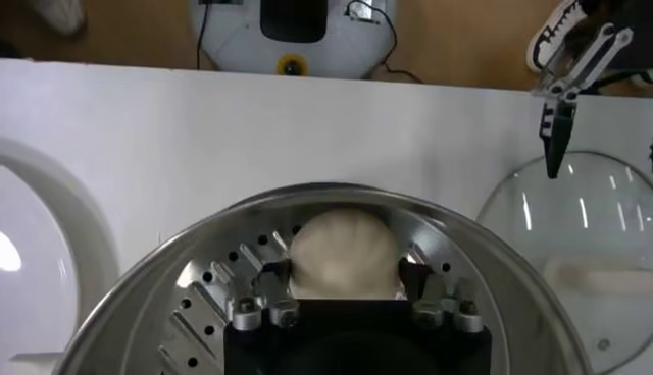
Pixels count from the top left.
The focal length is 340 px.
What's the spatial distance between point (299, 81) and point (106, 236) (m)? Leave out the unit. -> 0.268
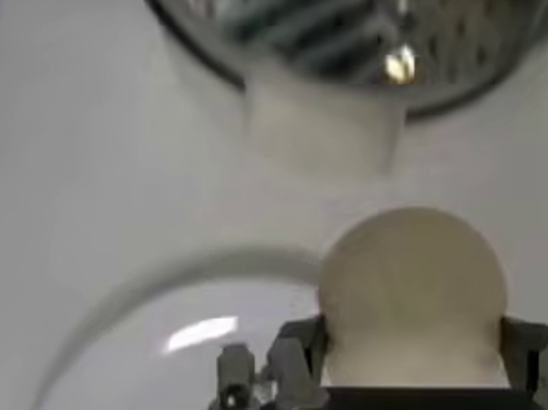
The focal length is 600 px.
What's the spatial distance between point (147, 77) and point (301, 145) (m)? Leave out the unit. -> 0.138
